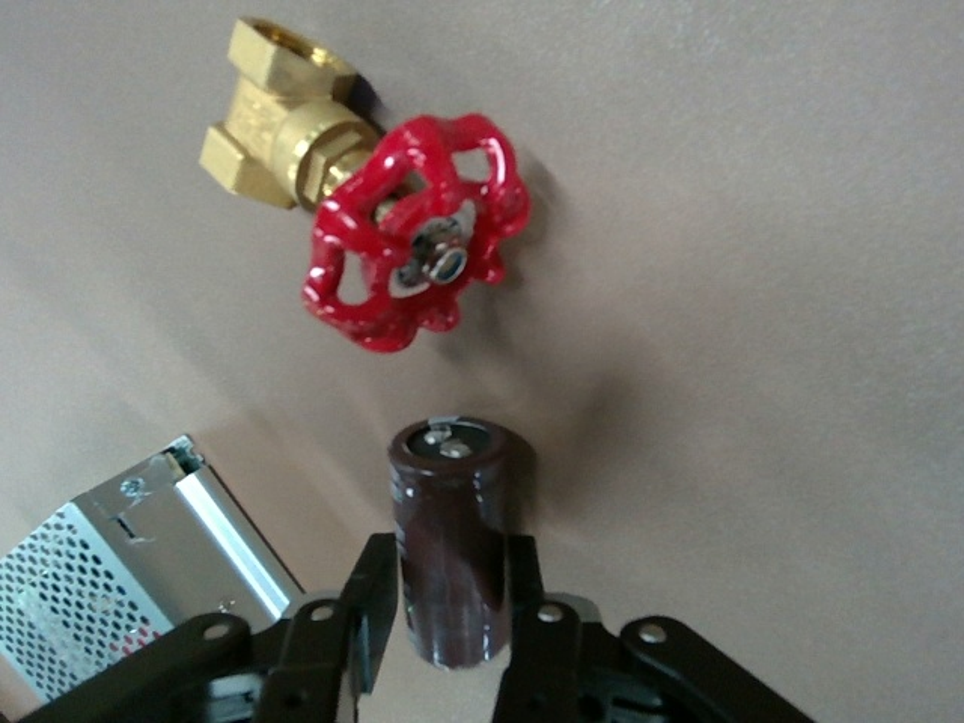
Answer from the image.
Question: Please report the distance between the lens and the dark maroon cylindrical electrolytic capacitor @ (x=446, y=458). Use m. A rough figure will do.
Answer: 0.14 meters.

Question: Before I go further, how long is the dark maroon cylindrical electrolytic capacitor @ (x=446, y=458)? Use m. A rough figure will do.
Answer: 0.06 meters.

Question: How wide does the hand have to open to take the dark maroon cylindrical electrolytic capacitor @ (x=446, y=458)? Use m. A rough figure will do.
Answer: 0.03 meters.

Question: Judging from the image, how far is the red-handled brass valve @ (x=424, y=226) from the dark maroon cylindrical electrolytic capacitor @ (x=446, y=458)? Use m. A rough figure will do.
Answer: 0.06 meters.

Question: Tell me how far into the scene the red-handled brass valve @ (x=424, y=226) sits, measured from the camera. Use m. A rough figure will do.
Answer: 0.10 meters.

